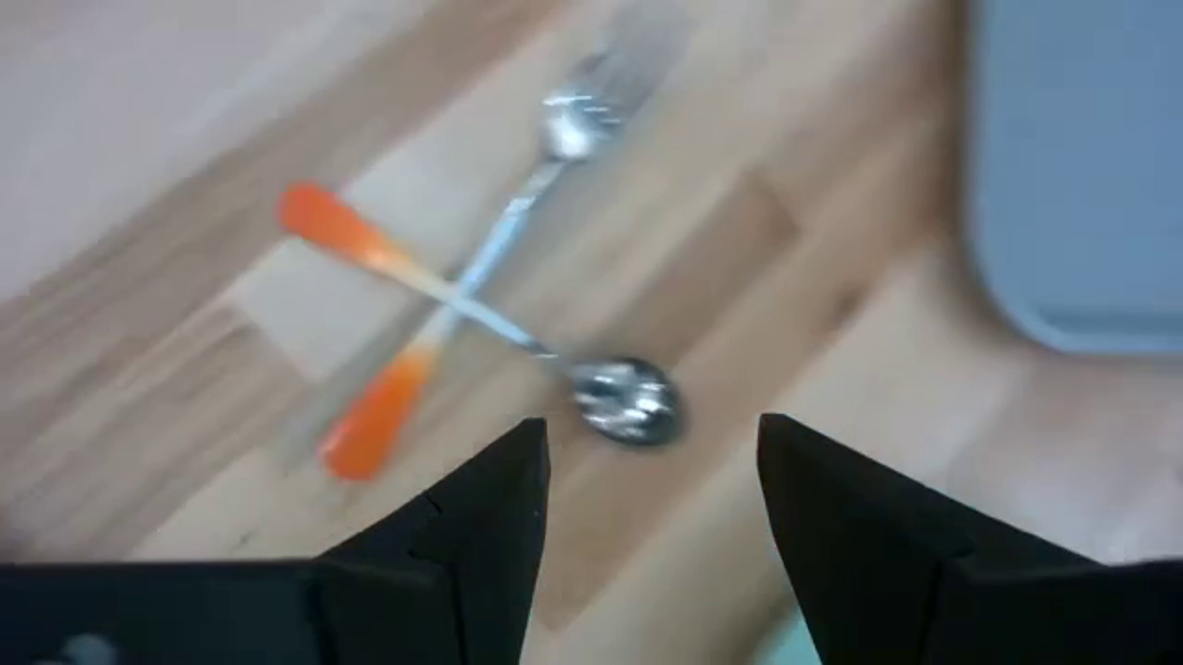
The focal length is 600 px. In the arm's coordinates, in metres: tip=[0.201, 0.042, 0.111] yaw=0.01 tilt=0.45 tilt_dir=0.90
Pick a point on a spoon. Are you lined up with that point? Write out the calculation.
Spoon: at (625, 398)
Going straight down, the gripper lands at: (532, 387)
Error right in the image ≈ 0.036 m
Error up in the image ≈ -0.005 m
Image right, in the arm's axes = (cos(yaw), sin(yaw)) = (cos(0.01), sin(0.01)) = (1.000, 0.010)
Image up, in the arm's axes = (-sin(yaw), cos(yaw)) = (-0.010, 1.000)
Move = error right × image right + error up × image up = 0.036 × (1.000, 0.010) + (-0.005) × (-0.010, 1.000) = (0.036, -0.005) m
Goal = tip + move = (0.201, 0.042) + (0.036, -0.005) = (0.237, 0.037) m
Distance to move = √(0.036² + (-0.005)²) = 0.036 m
Lined up (within 0.02 m)? 0.036 ≥ 0.02, so no
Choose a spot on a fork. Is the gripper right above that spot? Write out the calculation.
Fork: at (485, 259)
Going straight down, the gripper lands at: (532, 387)
Error right in the image ≈ -0.018 m
Error up in the image ≈ 0.048 m
Image right, in the arm's axes = (cos(yaw), sin(yaw)) = (cos(0.01), sin(0.01)) = (1.000, 0.010)
Image up, in the arm's axes = (-sin(yaw), cos(yaw)) = (-0.010, 1.000)
Move = error right × image right + error up × image up = -0.018 × (1.000, 0.010) + 0.048 × (-0.010, 1.000) = (-0.018, 0.048) m
Goal = tip + move = (0.201, 0.042) + (-0.018, 0.048) = (0.183, 0.090) m
Distance to move = √((-0.018)² + 0.048²) = 0.051 m
Lined up (within 0.02 m)? 0.051 ≥ 0.02, so no
